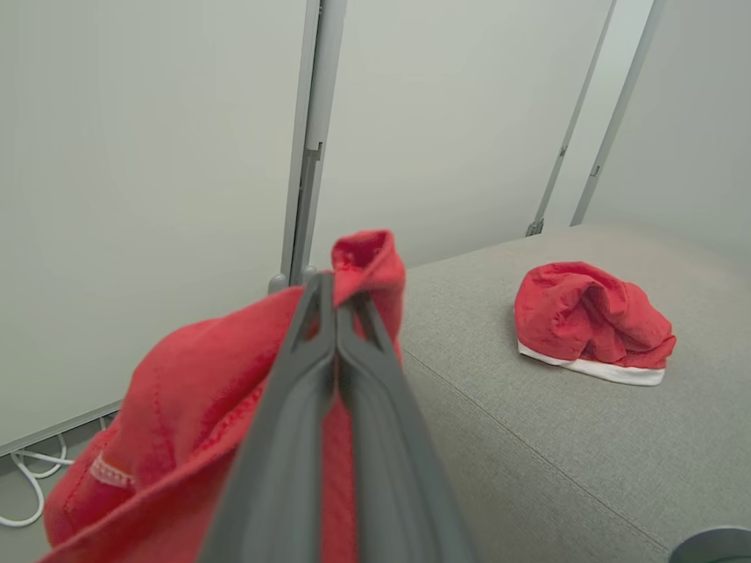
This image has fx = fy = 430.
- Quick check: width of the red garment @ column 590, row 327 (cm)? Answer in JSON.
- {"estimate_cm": 11.9}
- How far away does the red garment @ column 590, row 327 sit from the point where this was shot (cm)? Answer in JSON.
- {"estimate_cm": 48.5}
